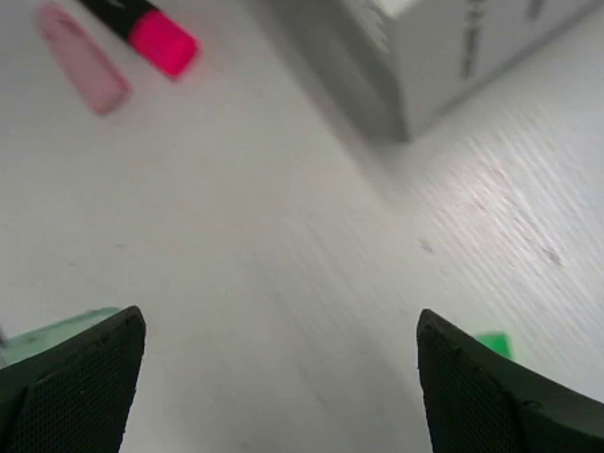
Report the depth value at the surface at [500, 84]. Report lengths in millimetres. 275 millimetres
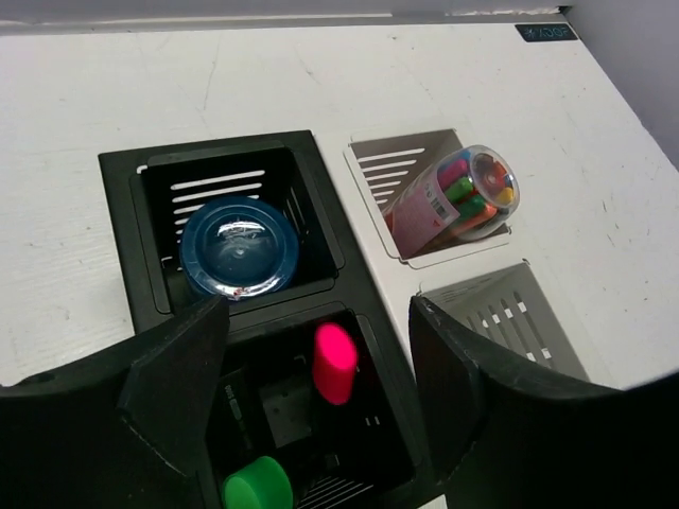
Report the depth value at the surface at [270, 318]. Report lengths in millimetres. 179 millimetres
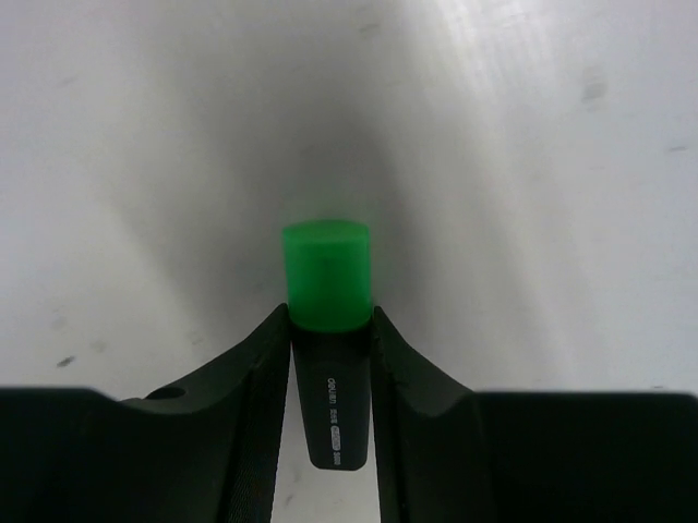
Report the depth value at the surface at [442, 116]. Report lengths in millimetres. 118 millimetres
